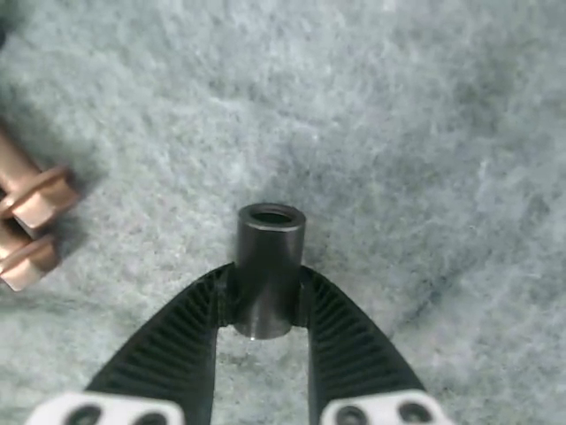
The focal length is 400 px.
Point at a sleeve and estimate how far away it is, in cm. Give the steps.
Position in the image: (270, 239)
Endpoints: (265, 339), (272, 202)
Apparent size = √((272 − 265)² + (339 − 202)²) = 137 px
Physical size ≈ 3.7 cm
Distance from the camera = focal length × physical size ÷ apparent size = 400 × 3.7 ÷ 137 = 10.8 cm
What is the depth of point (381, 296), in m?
0.125
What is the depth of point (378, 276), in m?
0.123
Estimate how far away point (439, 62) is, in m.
0.103
